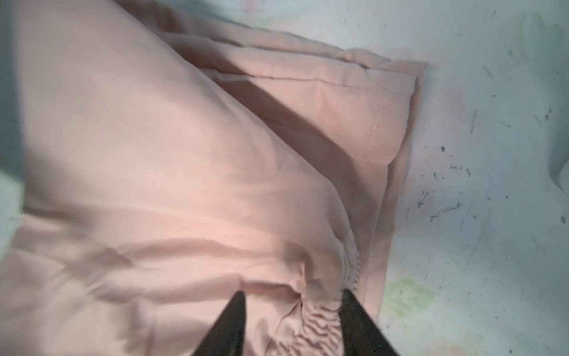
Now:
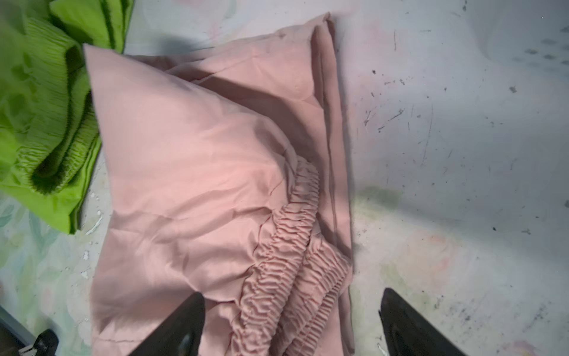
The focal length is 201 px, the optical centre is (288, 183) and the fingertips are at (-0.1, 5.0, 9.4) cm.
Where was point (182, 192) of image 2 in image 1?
[159, 227]
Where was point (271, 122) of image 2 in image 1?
[335, 192]
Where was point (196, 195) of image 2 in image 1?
[181, 238]
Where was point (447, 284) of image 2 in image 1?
out of view
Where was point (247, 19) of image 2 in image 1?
[303, 11]
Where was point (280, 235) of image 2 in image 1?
[306, 335]
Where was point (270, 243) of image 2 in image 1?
[290, 343]
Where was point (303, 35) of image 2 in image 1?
[403, 88]
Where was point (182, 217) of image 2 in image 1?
[151, 266]
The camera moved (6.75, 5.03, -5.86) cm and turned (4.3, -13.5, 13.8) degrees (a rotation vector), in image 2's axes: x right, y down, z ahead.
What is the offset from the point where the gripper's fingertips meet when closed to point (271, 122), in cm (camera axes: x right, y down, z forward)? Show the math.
In image 1: (335, 192)
Lens distortion: small
Without the rotation = (335, 192) rotated by (-4.3, 13.5, -13.8) degrees = (392, 190)
Disparity in x = 392 − 271 = 121 px
Pixels from centre = 392 − 288 = 104 px
Depth = (focal length × move right − pixels from centre × move ahead) ÷ disparity = (201 × 6.75 − 104 × (-5.86)) ÷ 121 = (1356.75 − (-609.44)) ÷ 121 = 1966.19 ÷ 121 = 16.2 cm
Right of the camera ≈ -1.4 cm
Down from the camera ≈ -4.7 cm
Offset = (right, down, depth) − fingertips = (-1.4, -4.7, 16.2) − (-0.1, 5.0, 9.4) = (-1.3, -9.7, 6.8) cm
Between the fingers? no
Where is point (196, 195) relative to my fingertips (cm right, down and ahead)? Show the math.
In image 1: (181, 238)
Lens distortion: small
Without the rotation = (181, 238) rotated by (-4.3, 13.5, -13.8) degrees = (250, 267)
Disparity in y = 267 − 195 = 72 px
Pixels from centre = 267 − 183 = 84 px
Depth = (focal length × move down − pixels from centre × move ahead) ÷ disparity = (201 × 5.03 − 84 × (-5.86)) ÷ 72 = (1011.03 − (-492.24)) ÷ 72 = 1503.27 ÷ 72 = 20.9 cm
Right of the camera = (x − centre x) × depth ÷ focal length = (196 − 288) × 20.9 ÷ 201 = -9.6 cm
Down from the camera = (y − centre y) × depth ÷ focal length = (195 − 183) × 20.9 ÷ 201 = 1.2 cm
Offset = (right, down, depth) − fingertips = (-9.6, 1.2, 20.9) − (-0.1, 5.0, 9.4) = (-9.5, -3.8, 11.5) cm
Between the fingers? no
